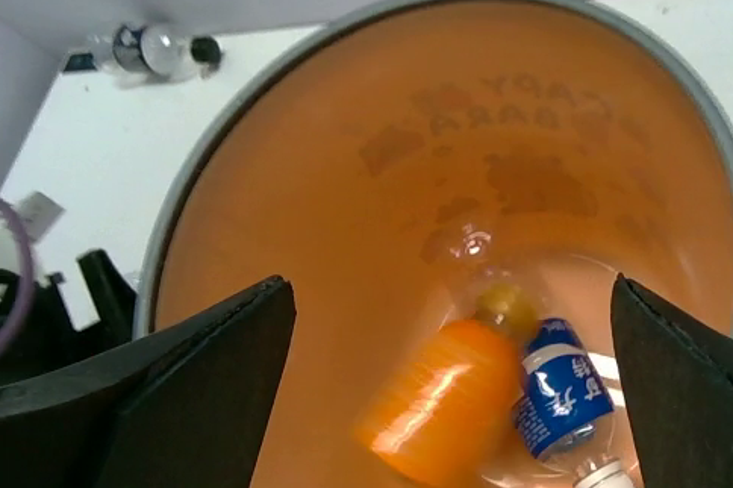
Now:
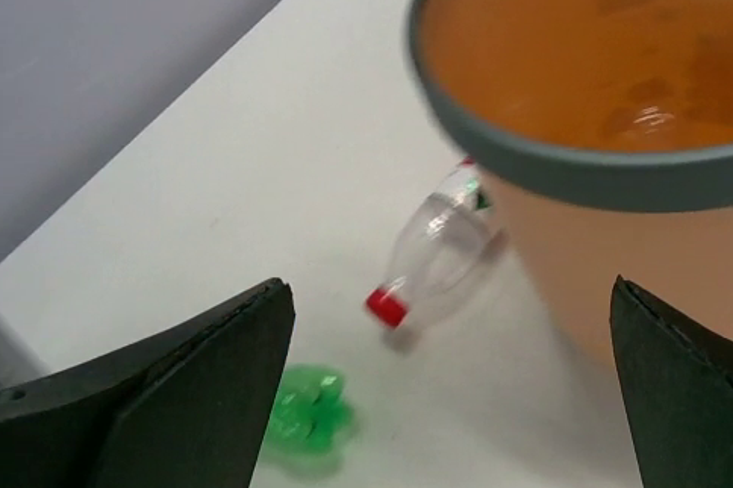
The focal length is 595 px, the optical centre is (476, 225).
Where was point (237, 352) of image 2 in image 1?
on the gripper
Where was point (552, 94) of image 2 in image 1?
[356, 271]
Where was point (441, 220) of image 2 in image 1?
hidden
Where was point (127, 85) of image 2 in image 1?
out of view
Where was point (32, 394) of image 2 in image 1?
on the gripper
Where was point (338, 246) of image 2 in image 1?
hidden
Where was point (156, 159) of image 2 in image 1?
out of view
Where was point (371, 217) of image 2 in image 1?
hidden
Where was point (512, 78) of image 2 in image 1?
[305, 293]
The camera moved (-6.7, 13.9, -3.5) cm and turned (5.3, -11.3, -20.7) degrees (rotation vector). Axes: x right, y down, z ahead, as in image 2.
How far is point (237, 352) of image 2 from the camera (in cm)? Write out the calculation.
Match in image 1: it moves with the camera, so can't triangulate
Depth by eye ≈ 11.4 cm
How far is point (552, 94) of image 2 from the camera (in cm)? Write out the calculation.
Match in image 1: (356, 271)
Lens distortion: small
Corrected for the turn = (356, 271) rotated by (-5.3, 11.3, 20.7) degrees = (454, 300)
Parallax in y = 300 - 94 = 206 px
Pixels from centre = 300 - 225 = 75 px
Depth = (focal length * move down - pixels from centre * move ahead) / parallax = (595 * 13.9 - 75 * (-3.5)) / 206 = (8270.5 - (-262.5)) / 206 = 8533 / 206 = 41.4 cm
